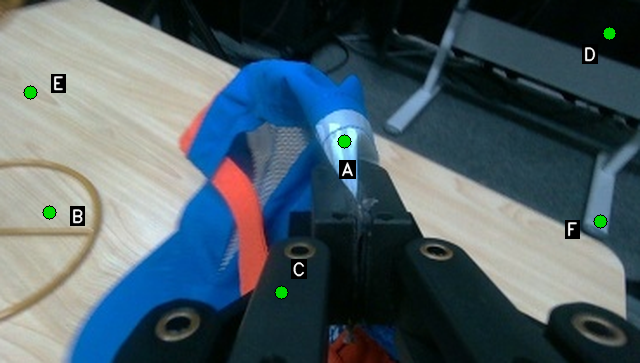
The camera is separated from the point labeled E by 15.9 in.
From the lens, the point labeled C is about 2.4 in away.
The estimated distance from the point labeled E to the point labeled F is 60.7 in.
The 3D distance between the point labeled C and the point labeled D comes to 78.1 in.
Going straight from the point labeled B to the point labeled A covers 12.1 in.
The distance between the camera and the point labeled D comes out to 60.5 in.
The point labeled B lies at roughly 12.0 in from the camera.
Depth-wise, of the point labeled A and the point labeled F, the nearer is the point labeled A.
